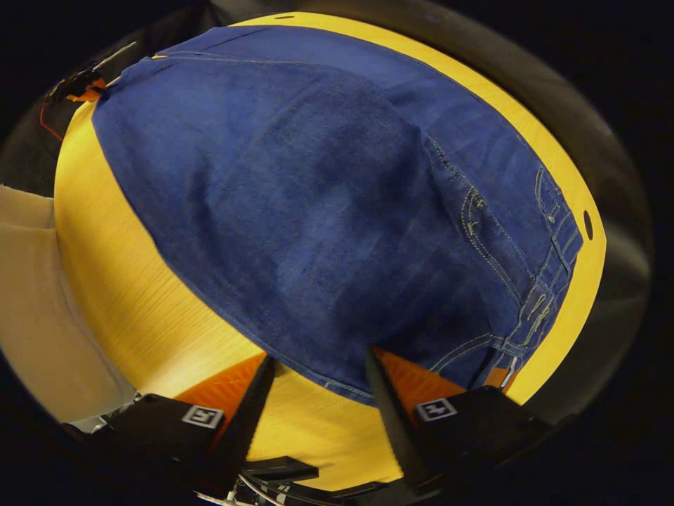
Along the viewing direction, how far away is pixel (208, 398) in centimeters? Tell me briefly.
I'd say 7.1 cm.
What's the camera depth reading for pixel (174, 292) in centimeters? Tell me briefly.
About 13.0 cm.
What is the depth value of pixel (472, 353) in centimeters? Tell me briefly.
13.9 cm.
